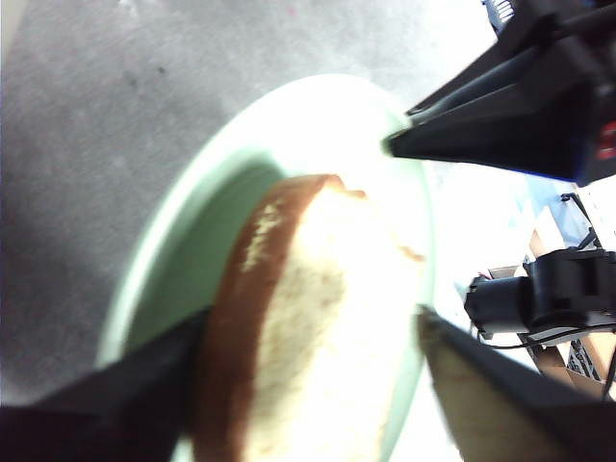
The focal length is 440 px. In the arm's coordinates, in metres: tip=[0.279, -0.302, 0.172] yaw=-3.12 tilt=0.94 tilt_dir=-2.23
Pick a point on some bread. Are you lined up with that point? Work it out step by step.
Bread: at (304, 337)
Going straight down, the gripper lands at: (314, 319)
Error right in the image ≈ -0.021 m
Error up in the image ≈ -0.008 m
Image right, in the arm's axes = (cos(yaw), sin(yaw)) = (cos(-3.12), sin(-3.12)) = (-1.000, -0.022)
Image up, in the arm's axes = (-sin(yaw), cos(yaw)) = (0.022, -1.000)
Move = error right * image right + error up * image up = -0.021 * (-1.000, -0.022) + (-0.008) * (0.022, -1.000) = (0.021, 0.008) m
Target = tip + move = (0.279, -0.302) + (0.021, 0.008) = (0.300, -0.294) m
Length of the move = sqrt(0.021^2 + 0.008^2) = 0.022 m
Lined up (within 0.02 m)? 0.022 >= 0.02, so no
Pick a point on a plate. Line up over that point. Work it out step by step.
Plate: at (321, 124)
Going straight down, the gripper lands at: (314, 319)
Error right in the image ≈ 0.012 m
Error up in the image ≈ 0.077 m
Image right, in the arm's axes = (cos(yaw), sin(yaw)) = (cos(-3.12), sin(-3.12)) = (-1.000, -0.022)
Image up, in the arm's axes = (-sin(yaw), cos(yaw)) = (0.022, -1.000)
Move = error right * image right + error up * image up = 0.012 * (-1.000, -0.022) + 0.077 * (0.022, -1.000) = (-0.010, -0.077) m
Target = tip + move = (0.279, -0.302) + (-0.010, -0.077) = (0.269, -0.379) m
Length of the move = sqrt((-0.010)^2 + (-0.077)^2) = 0.078 m
Lined up before moving (within 0.02 m)? 0.078 >= 0.02, so no
